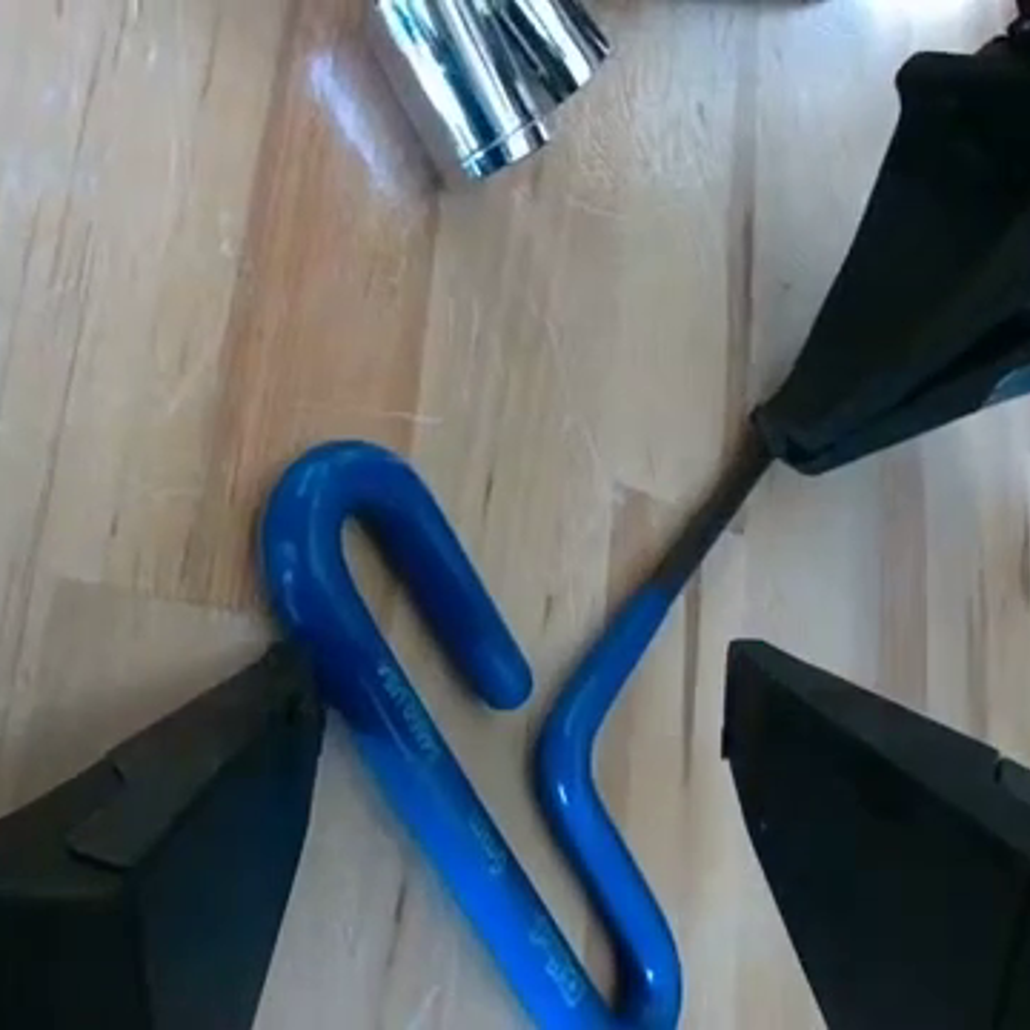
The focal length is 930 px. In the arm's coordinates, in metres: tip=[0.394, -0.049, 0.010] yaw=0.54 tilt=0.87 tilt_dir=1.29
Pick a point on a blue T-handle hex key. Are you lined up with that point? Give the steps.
Blue T-handle hex key: at (390, 673)
Spot straight below the gripper: (428, 688)
Gap right in the picture ≈ -0.010 m
Gap up in the picture ≈ 0.001 m
Picture right, in the arm's axes = (cos(yaw), sin(yaw)) = (cos(0.54), sin(0.54)) = (0.858, 0.514)
Picture up, in the arm's axes = (-sin(yaw), cos(yaw)) = (-0.514, 0.858)
Move = gap right × picture right + gap up × picture up = -0.010 × (0.858, 0.514) + 0.001 × (-0.514, 0.858) = (-0.009, -0.004) m
New position = tip + move = (0.394, -0.049) + (-0.009, -0.004) = (0.385, -0.053) m
Length of the move = √((-0.009)² + (-0.004)²) = 0.010 m
Lined up (within 0.02 m)? 0.010 < 0.02, so yes
